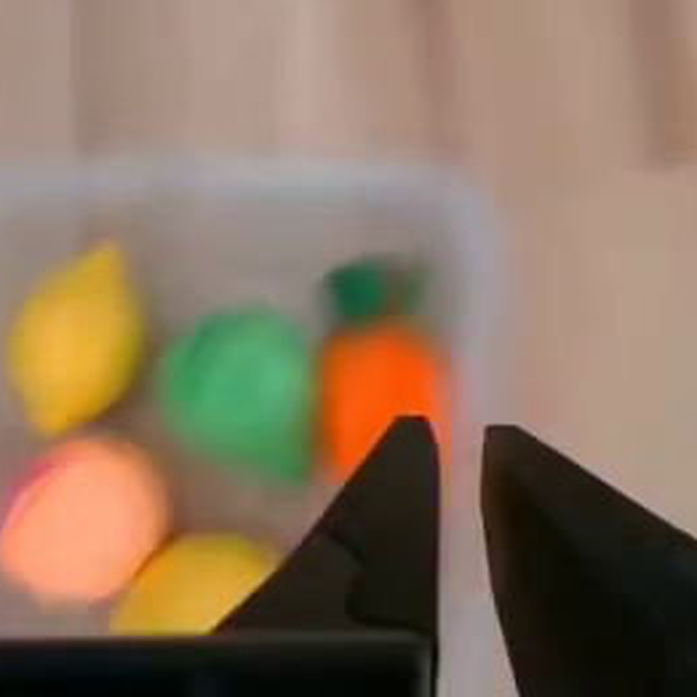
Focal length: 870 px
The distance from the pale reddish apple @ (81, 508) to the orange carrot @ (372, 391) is 93 mm.
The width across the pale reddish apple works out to 54 mm.
